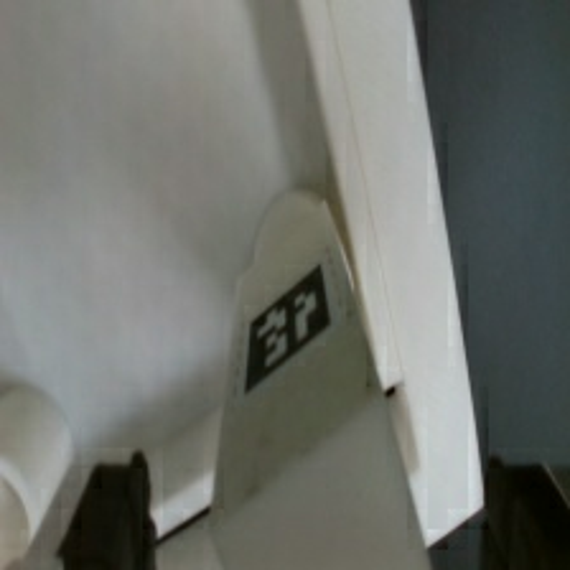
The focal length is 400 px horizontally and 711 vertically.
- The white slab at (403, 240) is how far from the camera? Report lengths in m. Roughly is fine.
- 0.13 m
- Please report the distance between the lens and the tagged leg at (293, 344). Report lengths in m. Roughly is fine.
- 0.08 m
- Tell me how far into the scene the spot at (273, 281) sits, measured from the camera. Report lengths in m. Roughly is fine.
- 0.11 m
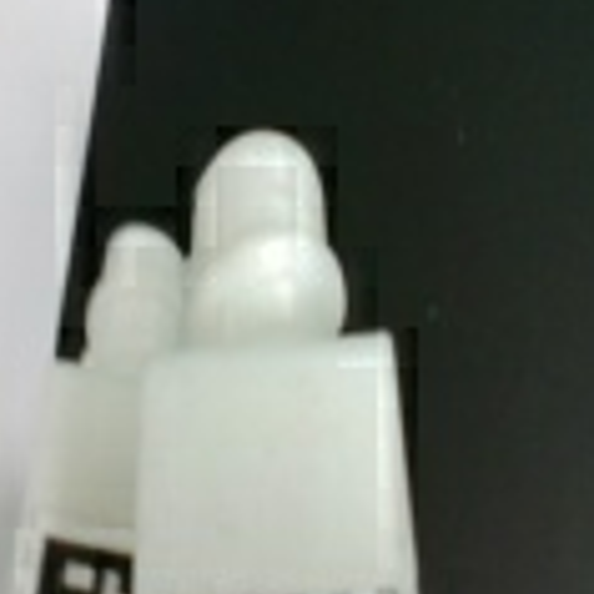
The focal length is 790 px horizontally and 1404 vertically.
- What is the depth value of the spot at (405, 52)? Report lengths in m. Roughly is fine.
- 0.23 m
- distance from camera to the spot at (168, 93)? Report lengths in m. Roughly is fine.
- 0.22 m
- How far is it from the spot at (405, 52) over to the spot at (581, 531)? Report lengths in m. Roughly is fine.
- 0.09 m
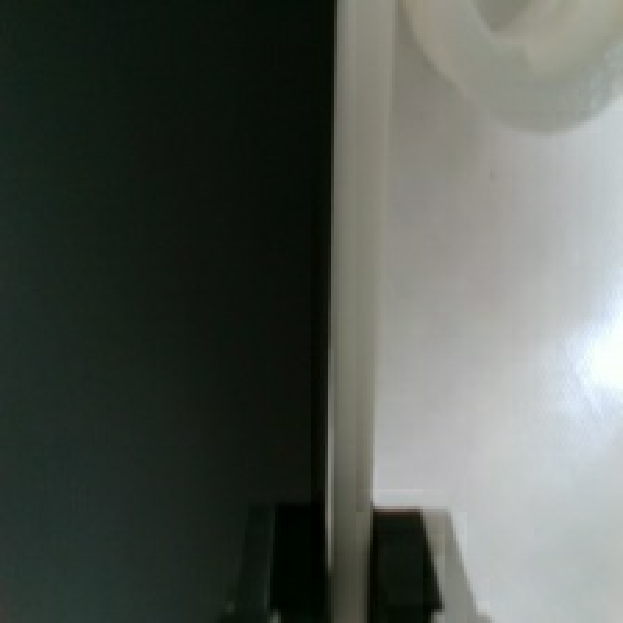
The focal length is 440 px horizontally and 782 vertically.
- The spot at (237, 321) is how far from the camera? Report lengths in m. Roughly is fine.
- 0.11 m
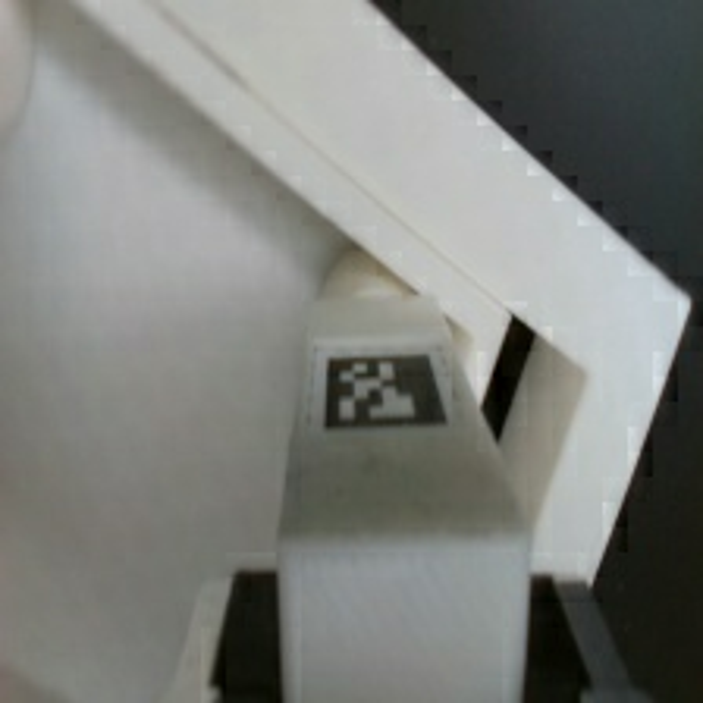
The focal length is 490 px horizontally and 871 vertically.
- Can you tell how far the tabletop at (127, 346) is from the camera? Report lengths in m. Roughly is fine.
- 0.15 m
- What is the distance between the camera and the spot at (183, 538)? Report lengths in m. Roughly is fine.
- 0.16 m
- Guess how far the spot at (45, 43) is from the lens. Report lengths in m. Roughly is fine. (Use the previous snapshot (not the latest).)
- 0.10 m
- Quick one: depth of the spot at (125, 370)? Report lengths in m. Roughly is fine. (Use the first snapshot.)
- 0.16 m
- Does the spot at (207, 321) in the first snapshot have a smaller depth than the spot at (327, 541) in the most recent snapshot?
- Nope
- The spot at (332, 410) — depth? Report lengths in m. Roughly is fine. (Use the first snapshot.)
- 0.06 m
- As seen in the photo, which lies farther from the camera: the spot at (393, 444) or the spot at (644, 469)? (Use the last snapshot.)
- The spot at (644, 469)
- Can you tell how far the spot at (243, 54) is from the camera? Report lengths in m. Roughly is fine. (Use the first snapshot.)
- 0.14 m
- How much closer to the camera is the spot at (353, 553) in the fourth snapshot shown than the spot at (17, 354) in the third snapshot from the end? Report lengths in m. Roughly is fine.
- 0.13 m
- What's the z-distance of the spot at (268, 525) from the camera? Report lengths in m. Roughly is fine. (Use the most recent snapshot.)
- 0.16 m
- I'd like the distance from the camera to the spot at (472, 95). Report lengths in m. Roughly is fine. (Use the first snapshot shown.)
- 0.15 m
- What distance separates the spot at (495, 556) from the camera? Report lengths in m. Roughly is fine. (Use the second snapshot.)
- 0.19 m
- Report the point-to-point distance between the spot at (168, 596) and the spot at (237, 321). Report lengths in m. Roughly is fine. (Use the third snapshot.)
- 0.06 m
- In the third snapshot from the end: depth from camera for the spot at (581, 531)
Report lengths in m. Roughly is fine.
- 0.19 m
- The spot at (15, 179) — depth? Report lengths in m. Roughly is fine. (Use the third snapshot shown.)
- 0.11 m
